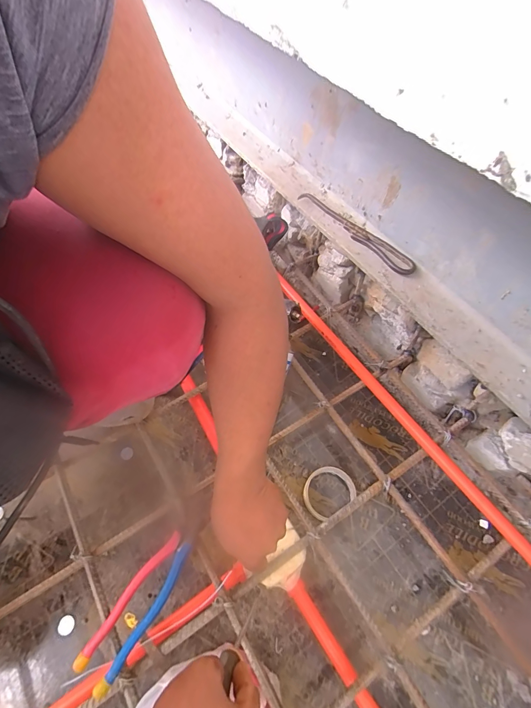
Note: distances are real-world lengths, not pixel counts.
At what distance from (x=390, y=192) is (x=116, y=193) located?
1.602ft

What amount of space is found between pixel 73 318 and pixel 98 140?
0.356 feet

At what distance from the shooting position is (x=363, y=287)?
706 mm

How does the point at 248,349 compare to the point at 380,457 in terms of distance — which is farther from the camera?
the point at 380,457

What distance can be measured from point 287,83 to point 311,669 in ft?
3.204

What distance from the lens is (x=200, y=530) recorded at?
487 mm

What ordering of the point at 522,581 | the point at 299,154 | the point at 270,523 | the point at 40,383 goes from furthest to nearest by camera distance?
the point at 299,154 → the point at 522,581 → the point at 270,523 → the point at 40,383

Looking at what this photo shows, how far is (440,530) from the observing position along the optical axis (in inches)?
21.93

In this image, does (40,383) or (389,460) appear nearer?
(40,383)

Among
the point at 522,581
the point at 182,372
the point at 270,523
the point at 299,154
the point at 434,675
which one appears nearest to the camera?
the point at 182,372

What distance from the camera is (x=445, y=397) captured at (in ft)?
2.021

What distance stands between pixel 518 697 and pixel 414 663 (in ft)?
0.446

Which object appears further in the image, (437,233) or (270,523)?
(437,233)

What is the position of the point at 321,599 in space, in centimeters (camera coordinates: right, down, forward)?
(8.8, 38.0, 51.5)

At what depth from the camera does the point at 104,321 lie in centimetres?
22.4

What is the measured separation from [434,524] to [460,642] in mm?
153

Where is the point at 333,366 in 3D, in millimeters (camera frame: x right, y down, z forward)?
(146, 27, 713)

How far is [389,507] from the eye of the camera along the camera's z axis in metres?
0.573

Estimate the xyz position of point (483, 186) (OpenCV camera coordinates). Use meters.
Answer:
(0.257, -0.197, 0.391)

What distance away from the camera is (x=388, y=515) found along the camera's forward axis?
0.567 meters

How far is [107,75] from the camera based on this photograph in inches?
6.08

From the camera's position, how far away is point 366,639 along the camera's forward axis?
0.482 metres

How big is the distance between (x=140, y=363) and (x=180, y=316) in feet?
0.154
